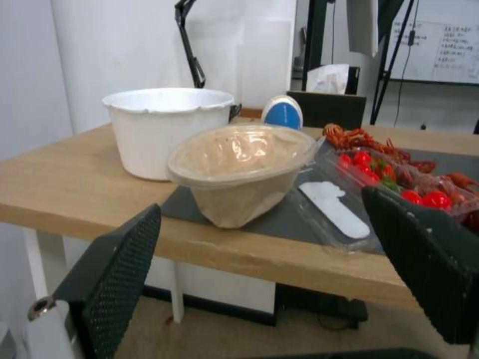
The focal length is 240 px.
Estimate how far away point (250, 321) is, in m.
1.150
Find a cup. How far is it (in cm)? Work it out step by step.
Pixel: (283, 112)
Endpoints: (264, 107), (302, 114)
Size in pixels = √((302 - 264)² + (114 - 107)²) = 39 px
True size ≈ 7.9 cm
Depth = focal length × true size / size in pixels = 240 × 7.9 / 39 = 48.6 cm
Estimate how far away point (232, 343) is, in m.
1.055
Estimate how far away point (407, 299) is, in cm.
22.4
